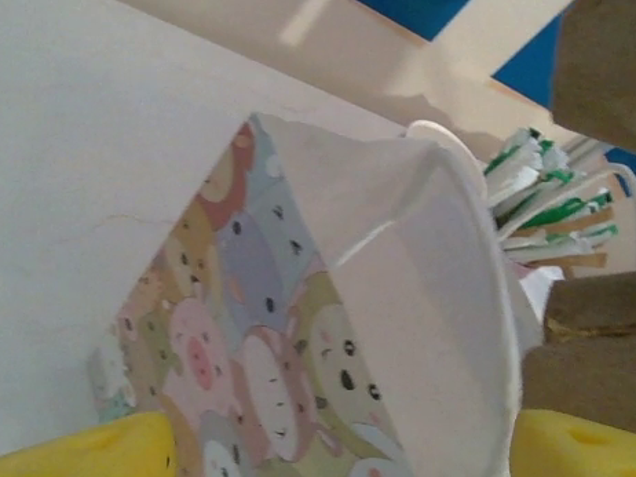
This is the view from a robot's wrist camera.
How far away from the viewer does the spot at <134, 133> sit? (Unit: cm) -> 52.6 centimetres
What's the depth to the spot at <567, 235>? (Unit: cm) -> 45.8 centimetres
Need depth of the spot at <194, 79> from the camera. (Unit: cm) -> 61.5 centimetres
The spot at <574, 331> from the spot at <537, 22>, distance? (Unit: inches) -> 28.4 inches
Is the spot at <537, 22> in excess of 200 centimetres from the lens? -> No
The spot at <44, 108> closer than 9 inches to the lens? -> No
